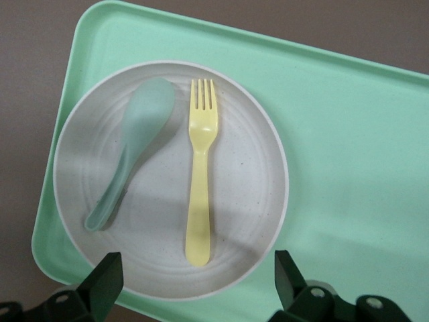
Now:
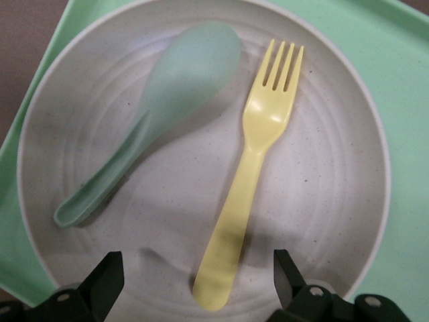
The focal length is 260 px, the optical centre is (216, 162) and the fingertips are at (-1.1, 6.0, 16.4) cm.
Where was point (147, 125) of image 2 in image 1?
[128, 153]
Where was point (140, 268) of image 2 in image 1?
[148, 249]
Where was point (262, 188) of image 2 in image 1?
[214, 175]
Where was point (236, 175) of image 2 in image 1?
[193, 171]
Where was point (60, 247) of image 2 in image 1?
[94, 246]
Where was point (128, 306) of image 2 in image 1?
[146, 276]
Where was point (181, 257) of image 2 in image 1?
[173, 235]
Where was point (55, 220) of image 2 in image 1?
[86, 228]
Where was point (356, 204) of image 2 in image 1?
[274, 171]
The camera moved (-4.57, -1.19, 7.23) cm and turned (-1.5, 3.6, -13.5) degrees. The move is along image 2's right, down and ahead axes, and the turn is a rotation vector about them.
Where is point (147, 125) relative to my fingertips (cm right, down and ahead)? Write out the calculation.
In image 1: (128, 153)
Lens distortion: small
Without the rotation = (128, 153) rotated by (1.5, -3.6, 13.5) degrees = (115, 123)
Parallax in x = 115 - 147 = -32 px
Pixels from centre = 115 - 216 = -101 px
Depth = (focal length · move right - pixels from centre · move ahead) / parallax = (260 · (-4.57) - (-101) · 7.23) / (-32) = (-1188.2 - (-730.23)) / (-32) = -457.97 / (-32) = 14.3 cm
Right of the camera = (x - centre x) · depth / focal length = (147 - 216) · 14.3 / 260 = -3.8 cm
Down from the camera = (y - centre y) · depth / focal length = (125 - 162) · 14.3 / 260 = -2.0 cm
From the fingertips = (right, down, depth) - fingertips = (-3.8, -2.0, 14.3) - (-1.1, 6.0, 16.4) = (-2.7, -8.0, -2.1) cm
Is that point where the fingertips would close? no
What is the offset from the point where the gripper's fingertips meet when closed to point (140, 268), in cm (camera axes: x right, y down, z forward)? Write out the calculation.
In image 1: (148, 249)
Lens distortion: small
Without the rotation = (148, 249) rotated by (1.5, -3.6, 13.5) degrees = (113, 223)
Parallax in y = 223 - 268 = -45 px
Pixels from centre = 223 - 162 = 61 px
Depth = (focal length · move down - pixels from centre · move ahead) / parallax = (260 · (-1.19) - 61 · 7.23) / (-45) = (-309.4 - 441.03) / (-45) = -750.43 / (-45) = 16.7 cm
Right of the camera = (x - centre x) · depth / focal length = (140 - 216) · 16.7 / 260 = -4.9 cm
Down from the camera = (y - centre y) · depth / focal length = (268 - 162) · 16.7 / 260 = 6.8 cm
From the fingertips = (right, down, depth) - fingertips = (-4.9, 6.8, 16.7) - (-1.1, 6.0, 16.4) = (-3.8, 0.8, 0.3) cm
Is that point where the fingertips would close? maybe
